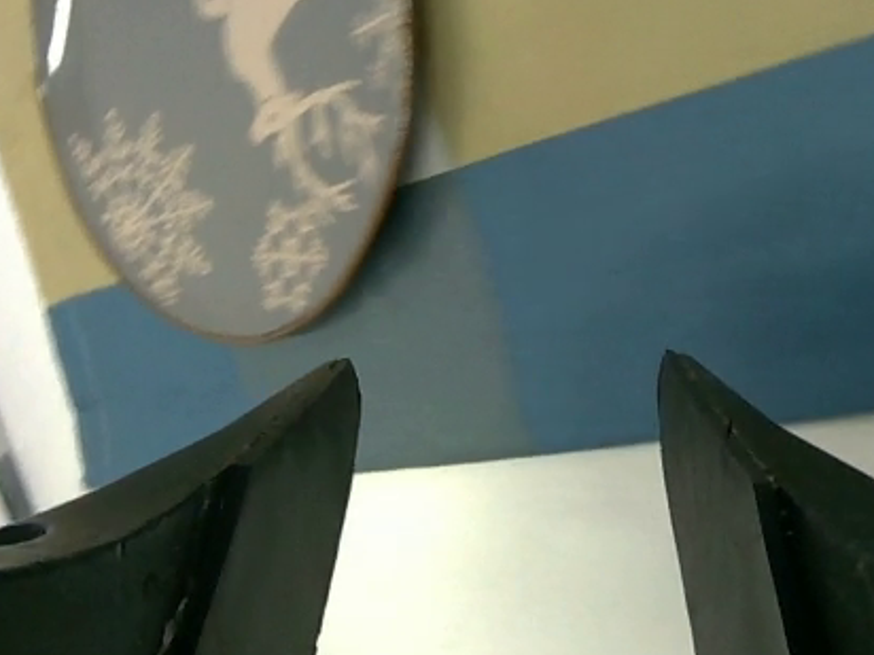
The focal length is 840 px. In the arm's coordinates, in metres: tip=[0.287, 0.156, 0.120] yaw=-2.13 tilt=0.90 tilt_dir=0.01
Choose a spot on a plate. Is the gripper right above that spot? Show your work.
Plate: at (223, 3)
Going straight down, the gripper lands at: (713, 295)
Offset right in the picture ≈ -0.185 m
Offset up in the picture ≈ 0.093 m
Picture right, in the arm's axes = (cos(yaw), sin(yaw)) = (cos(-2.13), sin(-2.13)) = (-0.531, -0.848)
Picture up, in the arm's axes = (-sin(yaw), cos(yaw)) = (0.848, -0.531)
Move = offset right × picture right + offset up × picture up = -0.185 × (-0.531, -0.848) + 0.093 × (0.848, -0.531) = (0.177, 0.107) m
Goal = tip + move = (0.287, 0.156) + (0.177, 0.107) = (0.464, 0.263) m
Length of the move = √(0.177² + 0.107²) = 0.207 m
Lined up (within 0.02 m)? 0.207 ≥ 0.02, so no
